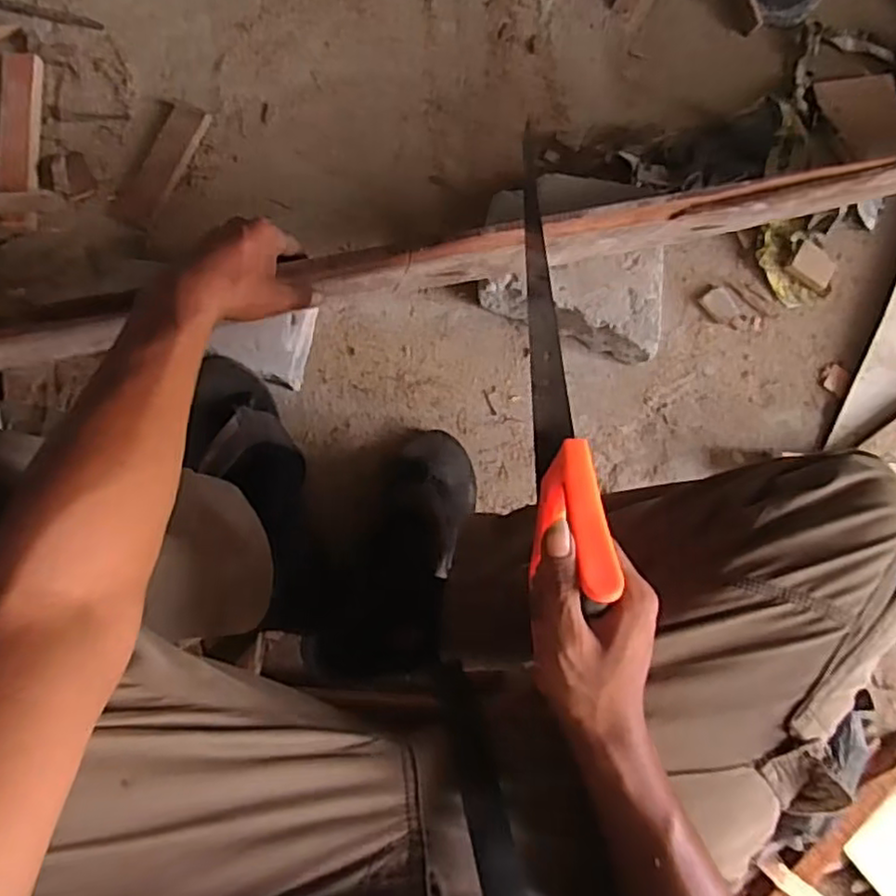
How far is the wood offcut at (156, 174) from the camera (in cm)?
74.4
